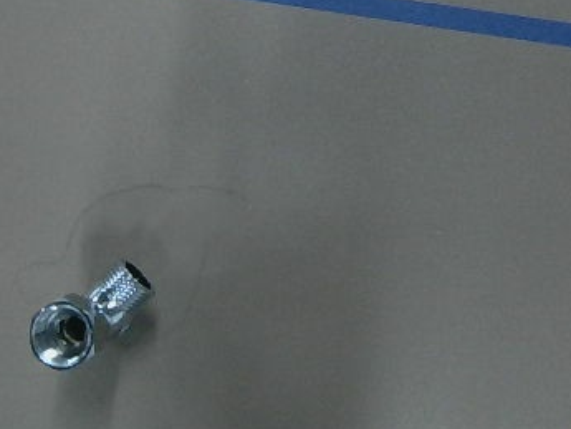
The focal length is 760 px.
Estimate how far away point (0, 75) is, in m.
0.348
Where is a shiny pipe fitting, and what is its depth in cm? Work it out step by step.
Position in the image: (63, 327)
Edges: (33, 352), (149, 285)
Size in the image = sqrt((149 - 33)^2 + (352 - 285)^2) = 134 px
True size: about 4.9 cm
Distance = focal length * true size / size in the image = 760 * 4.9 / 134 = 27.8 cm
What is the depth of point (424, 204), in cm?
32.3
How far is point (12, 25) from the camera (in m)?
0.349
